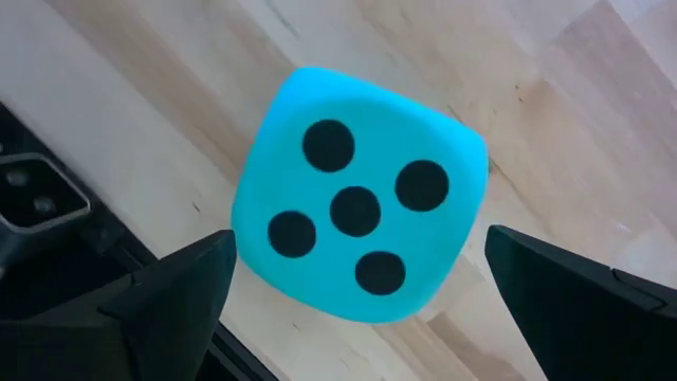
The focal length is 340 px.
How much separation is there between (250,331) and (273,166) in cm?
14.4

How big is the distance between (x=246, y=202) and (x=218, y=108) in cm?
9.5

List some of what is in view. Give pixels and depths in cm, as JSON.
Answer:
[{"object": "teal die", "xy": [354, 213], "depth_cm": 11.8}]

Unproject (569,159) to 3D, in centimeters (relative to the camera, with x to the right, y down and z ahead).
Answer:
(12.3, -1.6, 18.3)

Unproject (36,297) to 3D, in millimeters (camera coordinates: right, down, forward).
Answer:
(-195, 71, 223)

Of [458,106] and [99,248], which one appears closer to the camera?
[458,106]

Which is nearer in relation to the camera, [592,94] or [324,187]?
[324,187]

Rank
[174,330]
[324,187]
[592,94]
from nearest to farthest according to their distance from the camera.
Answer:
[174,330] → [324,187] → [592,94]

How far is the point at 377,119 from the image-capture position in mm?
115

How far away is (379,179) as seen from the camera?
0.116 meters

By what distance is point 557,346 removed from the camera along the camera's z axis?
0.079m

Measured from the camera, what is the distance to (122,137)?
20.2cm

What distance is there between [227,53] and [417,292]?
15.6 cm

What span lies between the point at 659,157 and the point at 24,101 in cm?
35.5

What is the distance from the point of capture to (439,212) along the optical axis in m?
0.117

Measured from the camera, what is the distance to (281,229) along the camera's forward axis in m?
0.121

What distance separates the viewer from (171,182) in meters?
0.205

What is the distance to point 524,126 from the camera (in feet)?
0.596
